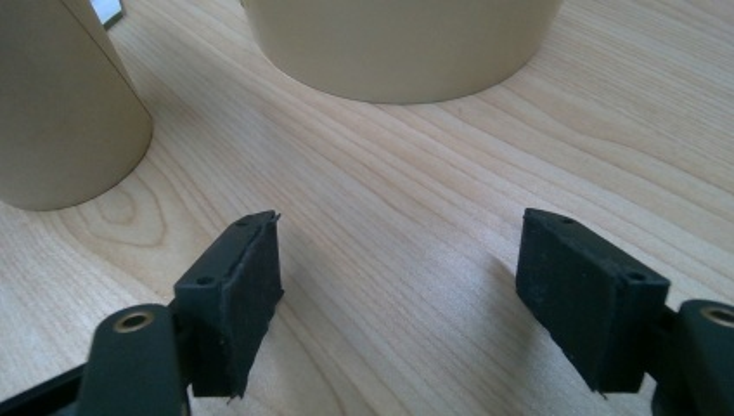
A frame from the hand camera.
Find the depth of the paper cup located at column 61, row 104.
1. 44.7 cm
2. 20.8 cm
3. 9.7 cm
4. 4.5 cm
3
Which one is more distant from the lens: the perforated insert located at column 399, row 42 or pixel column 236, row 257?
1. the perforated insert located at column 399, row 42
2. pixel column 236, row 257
1
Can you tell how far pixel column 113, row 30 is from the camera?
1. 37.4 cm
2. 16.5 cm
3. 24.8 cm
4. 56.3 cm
2
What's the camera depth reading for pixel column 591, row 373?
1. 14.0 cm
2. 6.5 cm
2
